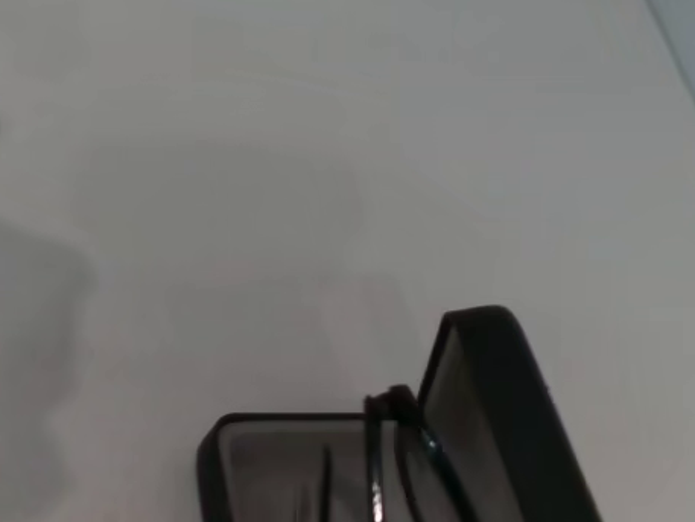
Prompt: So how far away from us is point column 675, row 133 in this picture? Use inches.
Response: ~19.5 inches.

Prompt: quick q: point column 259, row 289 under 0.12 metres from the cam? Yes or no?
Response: No.

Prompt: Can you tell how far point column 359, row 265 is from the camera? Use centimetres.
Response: ~32.8 centimetres.

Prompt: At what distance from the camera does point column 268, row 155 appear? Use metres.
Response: ~0.337 metres.

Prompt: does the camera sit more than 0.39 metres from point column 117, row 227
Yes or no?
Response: No.

